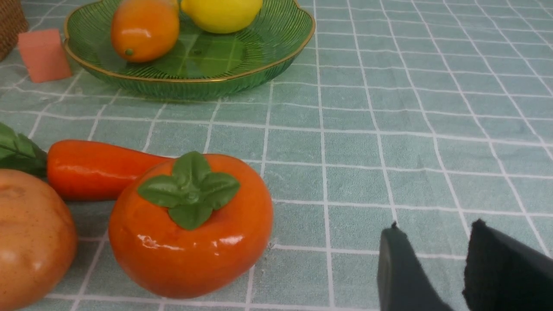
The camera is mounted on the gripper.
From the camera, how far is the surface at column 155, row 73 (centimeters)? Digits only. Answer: 39.7
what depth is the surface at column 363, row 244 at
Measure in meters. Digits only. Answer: 0.260
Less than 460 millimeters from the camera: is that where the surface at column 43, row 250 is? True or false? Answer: True
